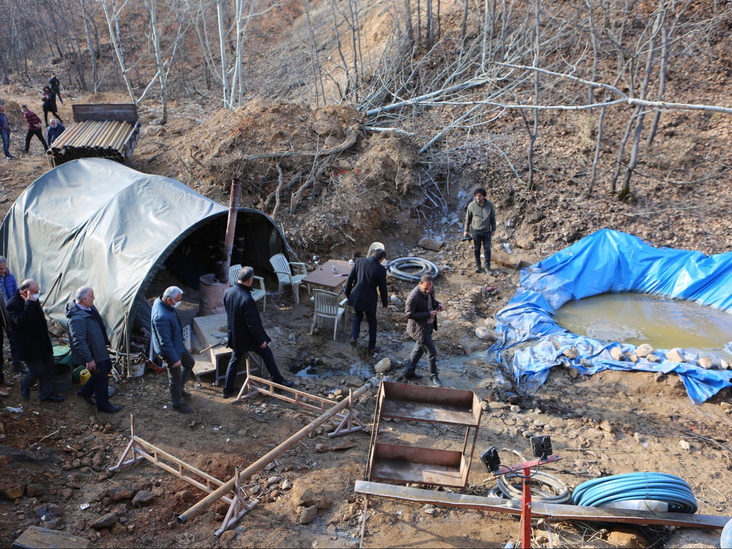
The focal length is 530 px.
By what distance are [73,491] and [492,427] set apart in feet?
15.0

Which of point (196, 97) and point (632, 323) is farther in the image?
point (196, 97)

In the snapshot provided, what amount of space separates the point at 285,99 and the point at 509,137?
28.7 ft

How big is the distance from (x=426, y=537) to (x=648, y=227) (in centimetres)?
949

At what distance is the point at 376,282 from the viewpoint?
7659mm

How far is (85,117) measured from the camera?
13.5m

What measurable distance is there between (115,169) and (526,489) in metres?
8.36

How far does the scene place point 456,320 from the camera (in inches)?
357

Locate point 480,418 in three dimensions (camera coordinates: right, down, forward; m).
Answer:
(1.24, 1.56, 5.79)

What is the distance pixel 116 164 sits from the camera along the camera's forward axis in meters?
9.49

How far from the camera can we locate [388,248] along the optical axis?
1152cm

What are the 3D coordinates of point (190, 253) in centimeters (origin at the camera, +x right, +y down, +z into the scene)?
(-333, -39, 998)

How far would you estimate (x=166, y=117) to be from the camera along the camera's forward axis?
55.4 ft

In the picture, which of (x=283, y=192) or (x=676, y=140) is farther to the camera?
(x=676, y=140)

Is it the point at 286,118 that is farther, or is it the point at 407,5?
the point at 407,5

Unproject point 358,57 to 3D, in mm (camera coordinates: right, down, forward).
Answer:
(-291, -7881, 19281)

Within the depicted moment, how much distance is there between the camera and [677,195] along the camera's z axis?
493 inches

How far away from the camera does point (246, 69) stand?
23.3m

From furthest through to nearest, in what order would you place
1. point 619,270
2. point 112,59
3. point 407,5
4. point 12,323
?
point 112,59
point 407,5
point 619,270
point 12,323

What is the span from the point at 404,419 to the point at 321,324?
3.58 metres

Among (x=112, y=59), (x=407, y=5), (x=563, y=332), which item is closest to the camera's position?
(x=563, y=332)

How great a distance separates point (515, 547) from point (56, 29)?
29319 millimetres

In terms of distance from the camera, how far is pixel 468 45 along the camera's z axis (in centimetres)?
1666
